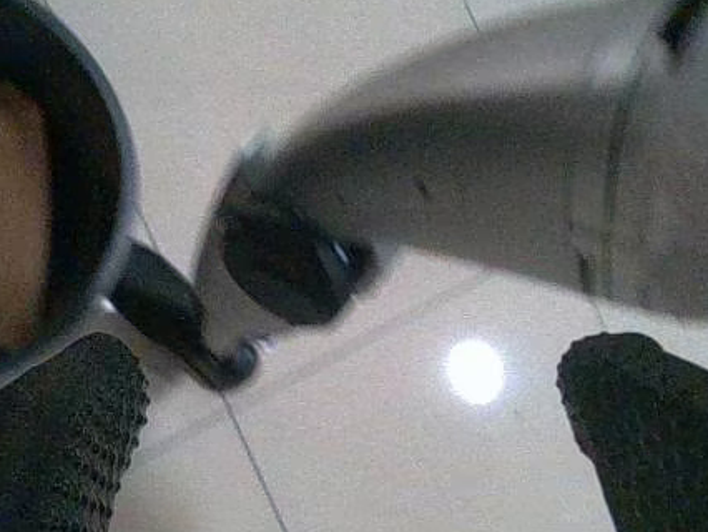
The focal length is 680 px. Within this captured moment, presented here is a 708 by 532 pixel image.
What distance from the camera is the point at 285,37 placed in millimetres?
741

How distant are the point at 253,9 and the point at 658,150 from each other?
2.095ft

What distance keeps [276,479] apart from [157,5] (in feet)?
1.589

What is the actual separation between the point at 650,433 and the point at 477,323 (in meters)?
0.694

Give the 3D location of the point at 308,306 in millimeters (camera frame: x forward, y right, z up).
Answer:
(344, -24, -21)

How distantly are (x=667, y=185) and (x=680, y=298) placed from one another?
0.122 feet

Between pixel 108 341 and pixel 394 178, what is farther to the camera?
pixel 394 178

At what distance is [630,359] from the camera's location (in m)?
0.094

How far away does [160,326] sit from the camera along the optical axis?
22.87 inches

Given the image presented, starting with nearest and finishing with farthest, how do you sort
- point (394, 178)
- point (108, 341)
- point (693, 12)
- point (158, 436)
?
point (108, 341) < point (693, 12) < point (394, 178) < point (158, 436)

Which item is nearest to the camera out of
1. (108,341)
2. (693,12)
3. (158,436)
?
(108,341)

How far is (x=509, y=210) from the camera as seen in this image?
210 mm

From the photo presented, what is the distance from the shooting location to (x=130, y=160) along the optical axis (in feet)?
1.351

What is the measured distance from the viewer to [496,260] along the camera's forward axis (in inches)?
9.16

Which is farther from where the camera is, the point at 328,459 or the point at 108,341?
the point at 328,459

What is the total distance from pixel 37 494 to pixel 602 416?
0.074 meters

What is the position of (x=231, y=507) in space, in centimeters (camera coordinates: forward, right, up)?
(61.4, -11.4, -22.6)

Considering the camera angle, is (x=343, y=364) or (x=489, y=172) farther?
(x=343, y=364)

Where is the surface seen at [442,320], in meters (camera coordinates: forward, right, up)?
(0.754, 0.096, -0.060)

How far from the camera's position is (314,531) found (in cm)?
64.4

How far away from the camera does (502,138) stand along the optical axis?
20.2 centimetres

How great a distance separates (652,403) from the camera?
8.5 cm

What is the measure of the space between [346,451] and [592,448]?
1.957 feet
